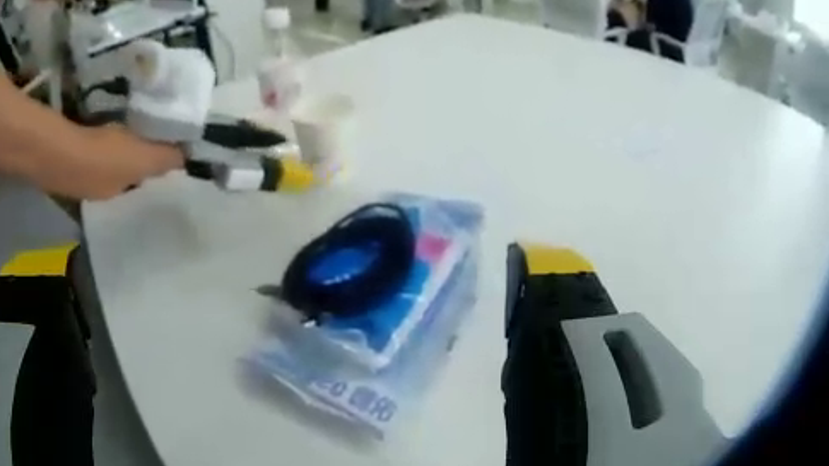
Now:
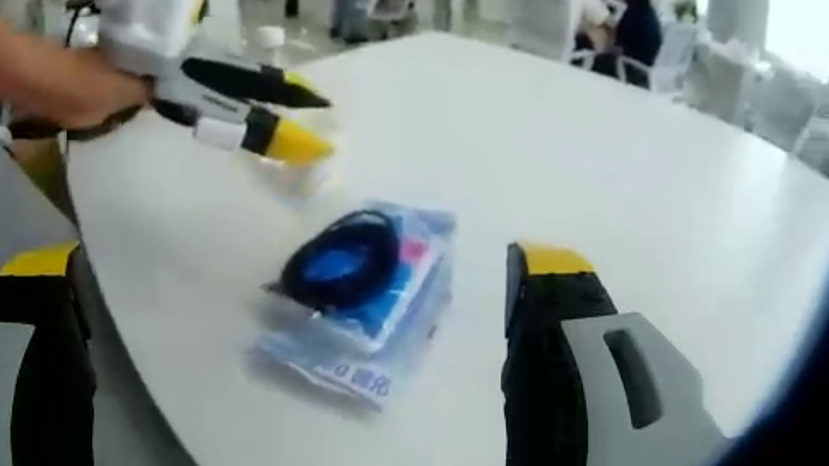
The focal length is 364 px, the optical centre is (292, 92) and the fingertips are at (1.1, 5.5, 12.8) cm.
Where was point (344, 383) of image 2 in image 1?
[341, 405]
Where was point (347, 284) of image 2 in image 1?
[353, 287]
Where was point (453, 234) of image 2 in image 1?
[480, 227]
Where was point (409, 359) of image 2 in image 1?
[421, 376]
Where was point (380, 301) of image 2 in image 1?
[390, 307]
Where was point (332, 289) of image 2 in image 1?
[335, 293]
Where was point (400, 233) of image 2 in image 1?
[417, 226]
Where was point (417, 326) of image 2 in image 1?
[434, 336]
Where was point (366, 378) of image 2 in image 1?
[367, 399]
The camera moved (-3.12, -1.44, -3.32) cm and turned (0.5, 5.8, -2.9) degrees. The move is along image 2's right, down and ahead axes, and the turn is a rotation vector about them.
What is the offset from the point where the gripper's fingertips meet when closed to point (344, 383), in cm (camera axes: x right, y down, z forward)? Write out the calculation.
Match in image 1: (341, 405)
Lens distortion: too large to triangulate
Estimated depth ~ 18.2 cm
Right of the camera ~ 3.4 cm
Down from the camera ~ 19.3 cm
From the fingertips = (right, down, depth) - fingertips = (3.4, 19.3, 18.2) - (1.1, 5.5, 12.8) = (2.3, 13.8, 5.4) cm
Between the fingers? no
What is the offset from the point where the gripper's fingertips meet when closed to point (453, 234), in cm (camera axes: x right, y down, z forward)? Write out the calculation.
Match in image 1: (480, 227)
Lens distortion: too large to triangulate
Estimated depth ~ 31.1 cm
Right of the camera ~ 15.7 cm
Down from the camera ~ 13.9 cm
From the fingertips = (right, down, depth) - fingertips = (15.7, 13.9, 31.1) - (1.1, 5.5, 12.8) = (14.6, 8.4, 18.3) cm
Between the fingers? no
